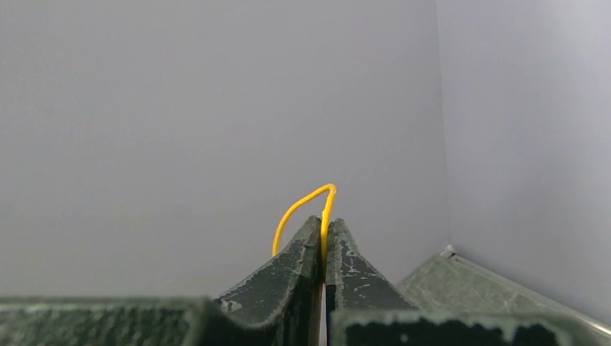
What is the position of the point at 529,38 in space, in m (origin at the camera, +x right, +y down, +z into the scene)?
(0.385, -0.233, 0.719)

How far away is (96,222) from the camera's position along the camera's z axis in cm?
59.8

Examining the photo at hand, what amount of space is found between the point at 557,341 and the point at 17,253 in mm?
644

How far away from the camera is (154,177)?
0.624 m

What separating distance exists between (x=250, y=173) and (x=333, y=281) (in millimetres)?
626

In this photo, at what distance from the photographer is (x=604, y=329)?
78.1 cm

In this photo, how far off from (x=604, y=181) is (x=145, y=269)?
2.496 feet

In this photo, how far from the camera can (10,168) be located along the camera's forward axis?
0.524 meters

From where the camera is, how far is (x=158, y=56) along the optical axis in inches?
22.85

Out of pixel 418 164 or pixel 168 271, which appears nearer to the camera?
pixel 168 271

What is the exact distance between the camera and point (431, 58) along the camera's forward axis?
0.875 metres

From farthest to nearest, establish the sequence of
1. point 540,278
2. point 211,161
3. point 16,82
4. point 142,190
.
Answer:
point 540,278, point 211,161, point 142,190, point 16,82

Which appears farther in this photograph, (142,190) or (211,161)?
(211,161)

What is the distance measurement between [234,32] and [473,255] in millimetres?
775

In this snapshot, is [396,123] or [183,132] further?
[396,123]

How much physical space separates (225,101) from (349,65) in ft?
0.779

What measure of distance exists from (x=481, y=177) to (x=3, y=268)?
841 millimetres

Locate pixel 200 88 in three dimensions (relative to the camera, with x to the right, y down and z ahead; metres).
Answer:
(-0.144, -0.117, 0.624)

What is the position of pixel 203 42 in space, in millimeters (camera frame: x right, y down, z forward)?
(-137, -178, 608)

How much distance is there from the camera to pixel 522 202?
0.868 m

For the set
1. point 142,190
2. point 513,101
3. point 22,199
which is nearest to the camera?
point 22,199

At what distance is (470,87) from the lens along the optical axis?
0.859 m

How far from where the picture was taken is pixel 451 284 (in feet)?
3.175
